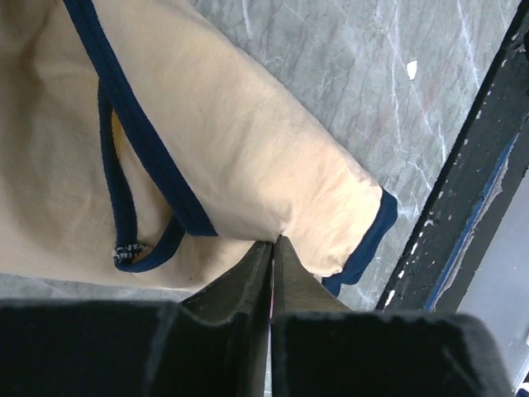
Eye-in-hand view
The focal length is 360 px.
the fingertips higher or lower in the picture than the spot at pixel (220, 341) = higher
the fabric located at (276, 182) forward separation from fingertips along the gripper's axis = 1.5 centimeters
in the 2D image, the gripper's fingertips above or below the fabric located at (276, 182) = below
